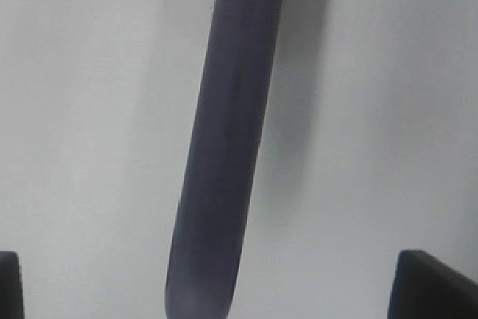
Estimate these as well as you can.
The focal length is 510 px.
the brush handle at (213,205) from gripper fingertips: 8 centimetres
